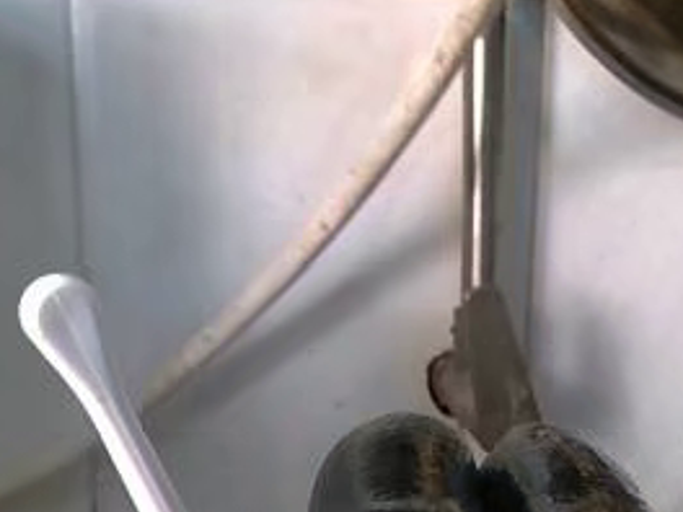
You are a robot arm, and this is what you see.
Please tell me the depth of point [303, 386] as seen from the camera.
45.3 centimetres
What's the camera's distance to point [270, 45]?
43.6 centimetres
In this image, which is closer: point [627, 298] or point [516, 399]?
point [516, 399]
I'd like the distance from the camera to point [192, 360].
42.0 centimetres
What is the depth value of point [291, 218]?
44.5 centimetres
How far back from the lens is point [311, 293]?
44.9 centimetres
